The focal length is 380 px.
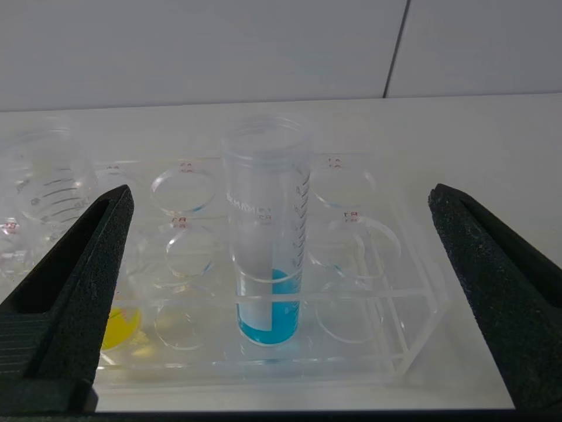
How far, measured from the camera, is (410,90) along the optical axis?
0.37 metres

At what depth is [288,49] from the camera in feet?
1.09

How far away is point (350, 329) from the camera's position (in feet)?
0.69

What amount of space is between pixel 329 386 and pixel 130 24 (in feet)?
1.00

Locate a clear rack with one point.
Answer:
(410, 304)

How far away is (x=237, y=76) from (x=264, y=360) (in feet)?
0.83

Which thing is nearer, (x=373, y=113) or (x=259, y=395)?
(x=259, y=395)

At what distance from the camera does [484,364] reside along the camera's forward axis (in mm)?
202

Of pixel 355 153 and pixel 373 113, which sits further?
pixel 373 113

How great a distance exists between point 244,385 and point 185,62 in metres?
0.27

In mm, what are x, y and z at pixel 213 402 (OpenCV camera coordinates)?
(-33, 93, 181)

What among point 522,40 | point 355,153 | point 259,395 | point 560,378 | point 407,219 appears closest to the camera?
point 560,378

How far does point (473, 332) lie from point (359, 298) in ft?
0.21

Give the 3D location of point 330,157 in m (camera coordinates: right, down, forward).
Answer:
(0.040, -0.043, 0.310)

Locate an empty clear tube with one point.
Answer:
(44,175)

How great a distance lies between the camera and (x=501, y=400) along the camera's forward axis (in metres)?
0.19

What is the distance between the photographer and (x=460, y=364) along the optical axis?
0.20m

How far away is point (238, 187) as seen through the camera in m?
0.13

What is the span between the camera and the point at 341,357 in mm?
199
